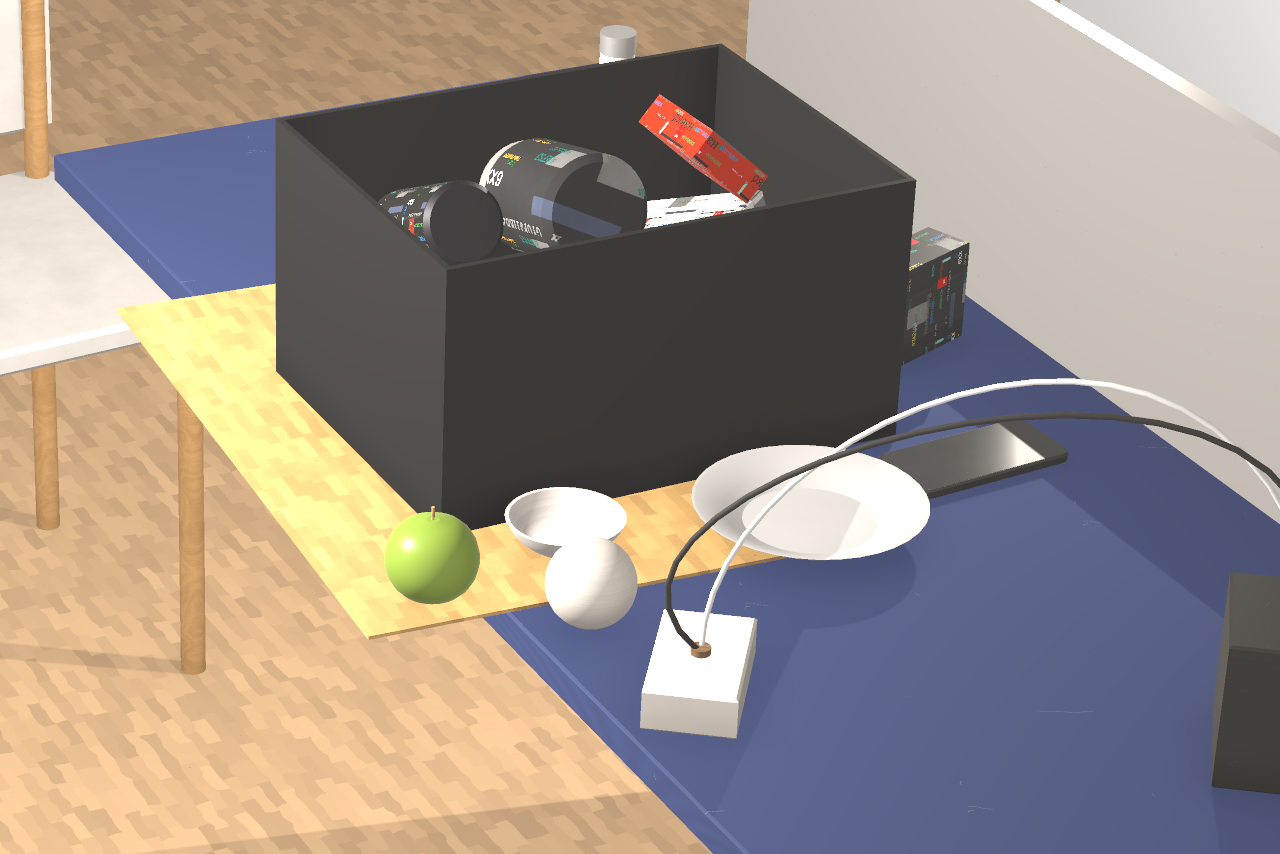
### camera to the ball at (591, 583) distance pls
[m]
2.77

### camera to the jar at (562, 194) distance pls
[m]
2.93

### camera to the plate at (817, 508) distance pls
[m]
2.98

### camera to the bowl at (563, 517) distance pls
[m]
2.94

### camera to the surface at (796, 314) distance pls
[m]
3.00

### camera to the surface at (512, 365) distance pls
[m]
2.88

